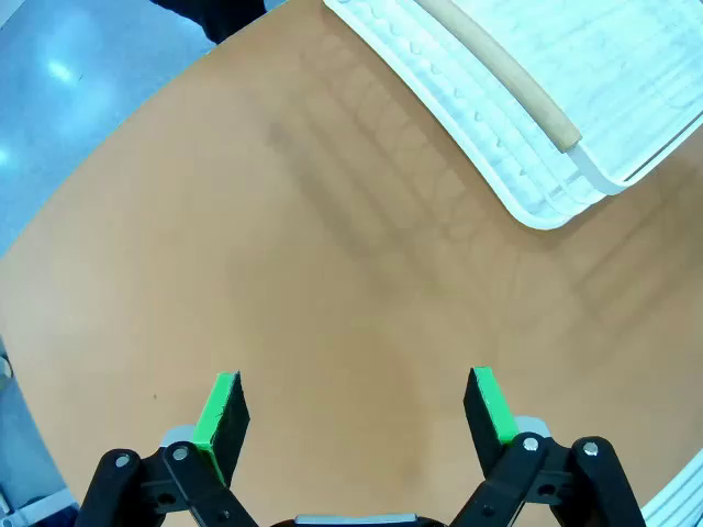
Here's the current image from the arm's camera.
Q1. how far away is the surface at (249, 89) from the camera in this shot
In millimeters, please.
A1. Around 327 mm

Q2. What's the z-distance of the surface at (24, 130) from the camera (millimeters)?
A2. Around 1280 mm

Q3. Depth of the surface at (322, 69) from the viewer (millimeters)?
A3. Around 320 mm

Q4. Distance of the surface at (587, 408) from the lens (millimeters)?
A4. Around 259 mm

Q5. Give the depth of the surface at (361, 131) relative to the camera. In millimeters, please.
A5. Around 309 mm

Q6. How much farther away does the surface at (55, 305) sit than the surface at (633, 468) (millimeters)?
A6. Around 85 mm

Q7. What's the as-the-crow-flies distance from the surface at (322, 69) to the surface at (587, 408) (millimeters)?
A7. Around 358 mm

